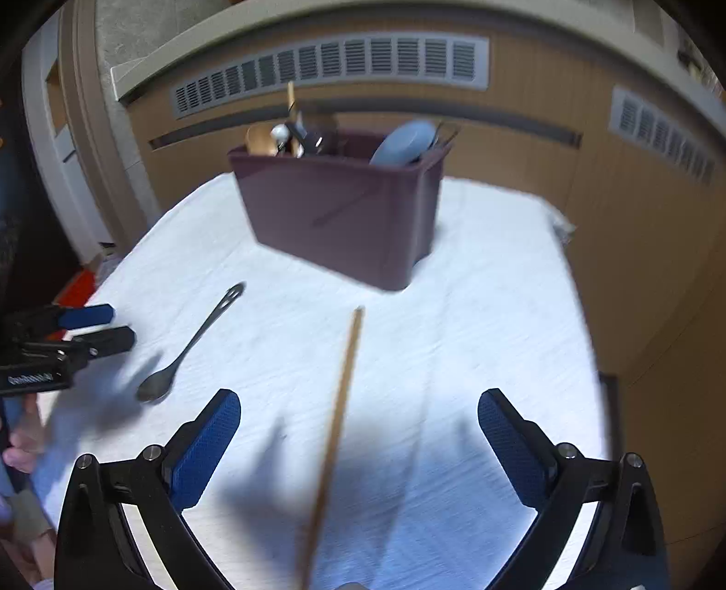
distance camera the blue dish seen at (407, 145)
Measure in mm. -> 192
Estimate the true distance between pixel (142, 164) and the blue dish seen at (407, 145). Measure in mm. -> 746
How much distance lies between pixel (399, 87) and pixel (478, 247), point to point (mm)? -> 258
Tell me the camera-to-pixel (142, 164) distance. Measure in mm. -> 527
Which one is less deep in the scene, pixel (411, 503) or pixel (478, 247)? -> pixel (411, 503)
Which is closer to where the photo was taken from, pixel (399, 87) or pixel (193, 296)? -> pixel (193, 296)
